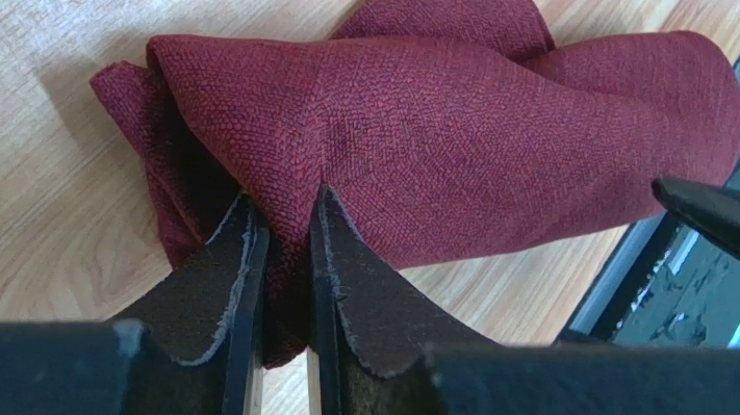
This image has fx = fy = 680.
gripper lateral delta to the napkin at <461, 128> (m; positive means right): +0.04
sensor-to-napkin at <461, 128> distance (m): 0.17
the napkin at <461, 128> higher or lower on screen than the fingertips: higher
